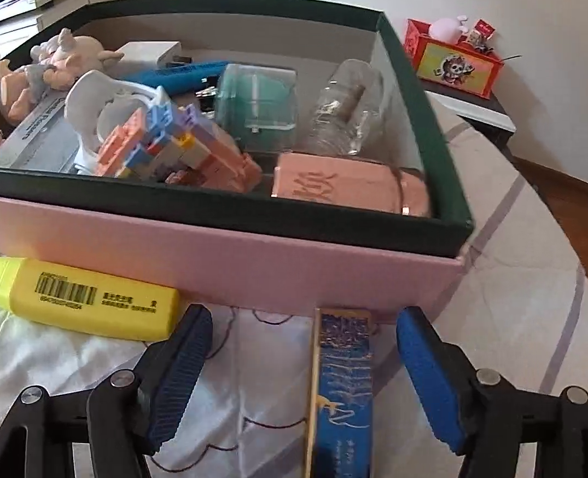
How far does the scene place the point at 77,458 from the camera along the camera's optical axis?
81 mm

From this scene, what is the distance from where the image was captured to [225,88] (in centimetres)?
12.2

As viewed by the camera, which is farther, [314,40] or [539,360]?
[314,40]

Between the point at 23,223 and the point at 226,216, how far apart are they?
0.285 ft

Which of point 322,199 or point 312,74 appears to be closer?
point 322,199

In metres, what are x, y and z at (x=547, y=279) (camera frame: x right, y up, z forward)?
(0.135, -0.023, 0.142)

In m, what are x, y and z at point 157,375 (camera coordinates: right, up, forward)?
(-0.034, -0.034, 0.075)

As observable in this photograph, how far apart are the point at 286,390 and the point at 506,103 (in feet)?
5.12

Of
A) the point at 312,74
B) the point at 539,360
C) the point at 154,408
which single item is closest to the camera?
the point at 154,408

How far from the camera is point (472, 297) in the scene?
0.13 meters

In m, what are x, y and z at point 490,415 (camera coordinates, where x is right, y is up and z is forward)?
(0.044, -0.040, 0.059)

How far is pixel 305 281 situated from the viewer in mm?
105

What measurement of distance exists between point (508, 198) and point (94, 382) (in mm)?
233

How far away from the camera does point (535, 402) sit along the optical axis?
0.06 metres

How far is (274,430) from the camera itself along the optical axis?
99 mm

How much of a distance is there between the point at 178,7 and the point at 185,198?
249 millimetres

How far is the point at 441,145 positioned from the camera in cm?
10.9

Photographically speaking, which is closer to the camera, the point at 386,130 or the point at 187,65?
the point at 386,130

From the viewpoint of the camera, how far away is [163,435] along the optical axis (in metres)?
0.07

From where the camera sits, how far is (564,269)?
148mm

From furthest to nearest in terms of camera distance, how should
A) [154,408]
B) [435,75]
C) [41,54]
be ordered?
1. [435,75]
2. [41,54]
3. [154,408]

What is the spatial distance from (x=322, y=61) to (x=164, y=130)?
0.711ft

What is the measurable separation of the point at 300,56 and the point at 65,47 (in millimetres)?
190
